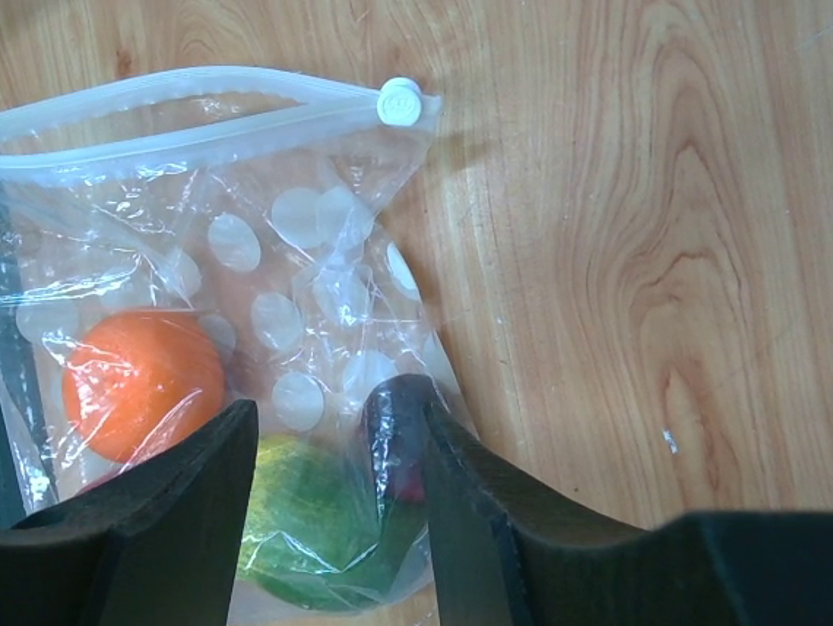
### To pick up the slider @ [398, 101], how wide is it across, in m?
I'd estimate 0.016 m.

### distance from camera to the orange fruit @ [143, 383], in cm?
It's roughly 25.2 cm from the lens.

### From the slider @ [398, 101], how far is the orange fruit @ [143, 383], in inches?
Straight line: 6.3 in.

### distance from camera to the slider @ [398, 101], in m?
The slider @ [398, 101] sits about 0.203 m away.

